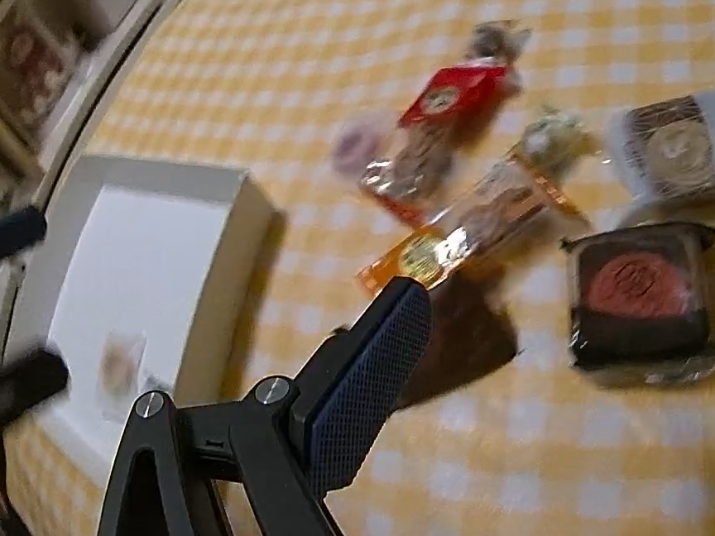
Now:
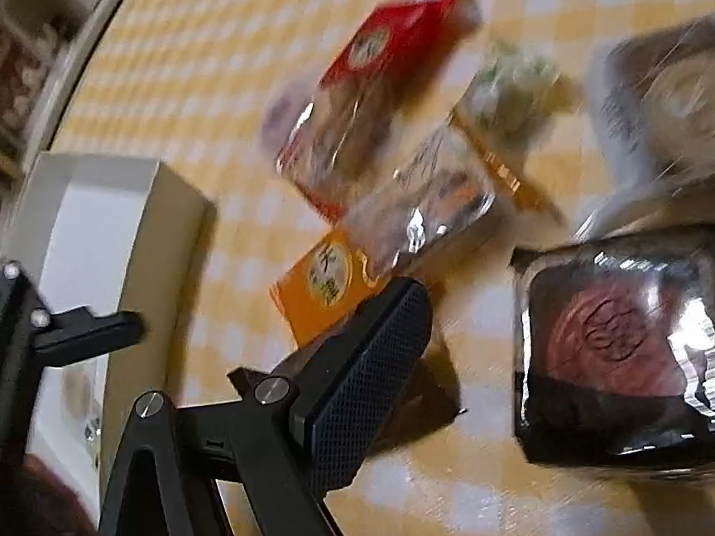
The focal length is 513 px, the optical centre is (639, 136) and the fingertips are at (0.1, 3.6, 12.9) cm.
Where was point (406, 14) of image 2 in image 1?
[469, 77]
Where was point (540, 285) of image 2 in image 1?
[585, 256]
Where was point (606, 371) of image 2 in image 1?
[630, 305]
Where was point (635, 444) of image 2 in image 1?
[648, 347]
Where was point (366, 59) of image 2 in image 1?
[439, 108]
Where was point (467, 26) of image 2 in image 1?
[511, 90]
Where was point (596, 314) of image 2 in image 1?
[622, 271]
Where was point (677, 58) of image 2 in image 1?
[669, 121]
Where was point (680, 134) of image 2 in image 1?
[670, 168]
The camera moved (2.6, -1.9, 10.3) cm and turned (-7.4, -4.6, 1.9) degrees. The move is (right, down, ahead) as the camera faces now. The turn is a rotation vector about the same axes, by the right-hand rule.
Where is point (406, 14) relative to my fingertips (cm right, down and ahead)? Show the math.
Match in image 1: (469, 77)
Lens distortion: too large to triangulate
Depth ≈ 23.7 cm
Right of the camera ≈ -11.9 cm
Down from the camera ≈ -6.2 cm
Offset = (right, down, depth) - fingertips = (-11.9, -6.2, 23.7) - (0.1, 3.6, 12.9) = (-12.0, -9.8, 10.8) cm
If I closed now, would that point be between the fingertips? no
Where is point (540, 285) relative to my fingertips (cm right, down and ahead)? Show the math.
Match in image 1: (585, 256)
Lens distortion: small
With the camera's turn undone = (585, 256) rotated by (7.4, 4.6, -1.9) degrees = (630, 188)
Shift in y = 188 - 285 = -97 px
Pixels from centre = 188 - 136 = 52 px
Depth = (focal length · move down - pixels from centre · move ahead) / shift = (513 · (-1.9) - 52 · 10.3) / (-97) = (-974.7 - 535.6) / (-97) = -1510.3 / (-97) = 15.6 cm
Right of the camera ≈ -3.1 cm
Down from the camera ≈ 4.8 cm
Offset = (right, down, depth) - fingertips = (-3.1, 4.8, 15.6) - (0.1, 3.6, 12.9) = (-3.2, 1.2, 2.7) cm
If I closed now, would that point be between the fingertips? no
